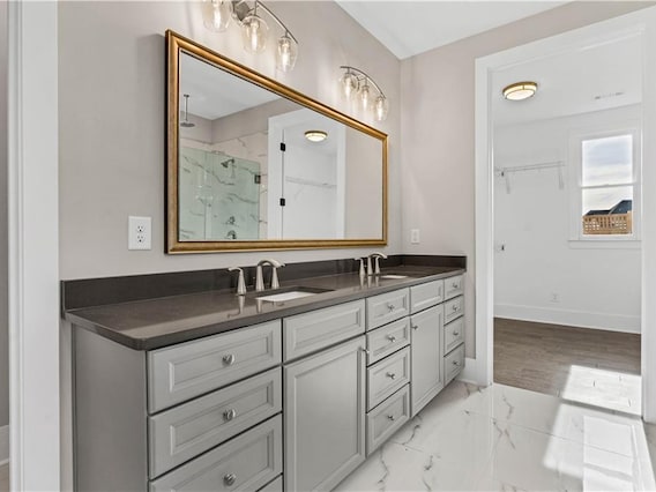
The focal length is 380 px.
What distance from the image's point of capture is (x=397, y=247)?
312 centimetres

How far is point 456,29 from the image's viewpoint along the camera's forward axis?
274 cm

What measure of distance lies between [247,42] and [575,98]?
3724mm

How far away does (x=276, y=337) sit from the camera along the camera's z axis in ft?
4.13

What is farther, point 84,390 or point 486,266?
point 486,266

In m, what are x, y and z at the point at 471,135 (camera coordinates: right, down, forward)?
(1.07, -0.82, 2.80)

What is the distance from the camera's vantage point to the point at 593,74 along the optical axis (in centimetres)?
335

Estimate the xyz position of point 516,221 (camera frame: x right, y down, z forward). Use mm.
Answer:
(2485, -326, 4929)

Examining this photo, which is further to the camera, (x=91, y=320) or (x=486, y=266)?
(x=486, y=266)

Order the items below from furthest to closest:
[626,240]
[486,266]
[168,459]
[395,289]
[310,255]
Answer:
[626,240]
[486,266]
[310,255]
[395,289]
[168,459]

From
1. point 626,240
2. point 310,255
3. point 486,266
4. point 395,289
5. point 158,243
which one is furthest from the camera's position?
point 626,240

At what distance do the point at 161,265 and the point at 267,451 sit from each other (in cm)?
80

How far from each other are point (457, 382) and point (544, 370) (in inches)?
31.6

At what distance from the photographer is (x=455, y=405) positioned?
2.41 m

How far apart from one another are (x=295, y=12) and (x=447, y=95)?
1380mm

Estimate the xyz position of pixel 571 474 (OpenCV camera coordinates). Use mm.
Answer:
(1109, 1040, 1706)

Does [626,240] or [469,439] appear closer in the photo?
[469,439]

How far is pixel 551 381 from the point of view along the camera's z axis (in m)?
2.77

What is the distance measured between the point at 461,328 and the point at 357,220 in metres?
1.12

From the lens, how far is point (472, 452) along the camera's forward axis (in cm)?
189

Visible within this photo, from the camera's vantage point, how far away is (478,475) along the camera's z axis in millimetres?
1698

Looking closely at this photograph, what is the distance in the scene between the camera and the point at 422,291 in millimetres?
2190

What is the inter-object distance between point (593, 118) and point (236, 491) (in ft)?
16.9
